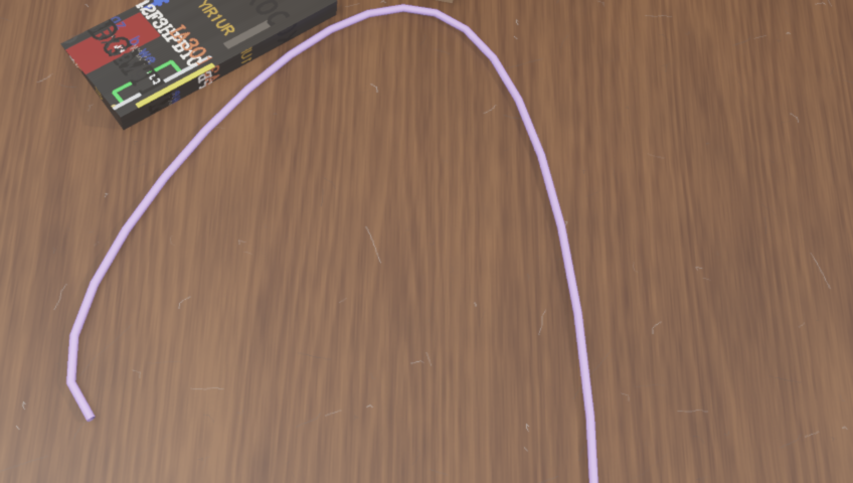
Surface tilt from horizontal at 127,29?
about 12°
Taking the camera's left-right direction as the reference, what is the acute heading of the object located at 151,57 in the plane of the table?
about 37°
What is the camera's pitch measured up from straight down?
about 26°
